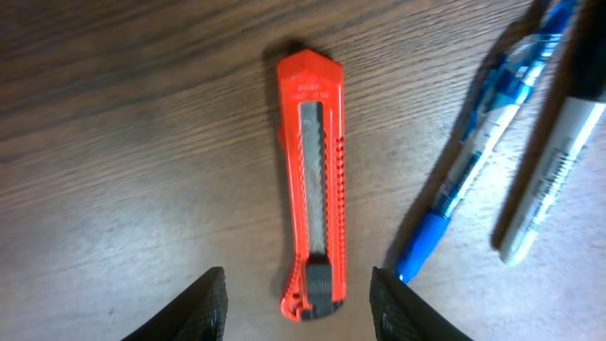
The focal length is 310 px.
The black cap: still ahead of the fingertips after they advance 0.08 metres in the direction they face? (yes/no)
no
Which way is the black cap from the gripper, left or right? Reply in plain English.
Right, I think.
Q: Based on the wrist camera image, which vertical direction must the end effector shift to point directly at the black cap? Reply in plain English.
Looks like up.
